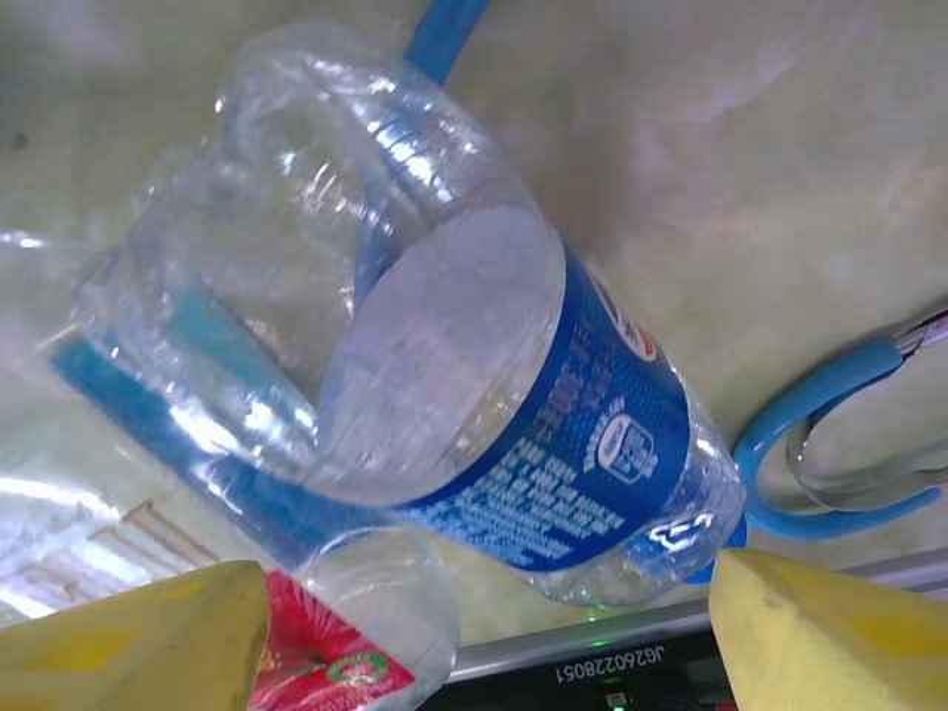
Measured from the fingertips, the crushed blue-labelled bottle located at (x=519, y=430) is 30 mm away.
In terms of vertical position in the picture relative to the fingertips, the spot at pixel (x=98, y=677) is further down.
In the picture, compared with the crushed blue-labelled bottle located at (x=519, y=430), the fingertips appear lower.
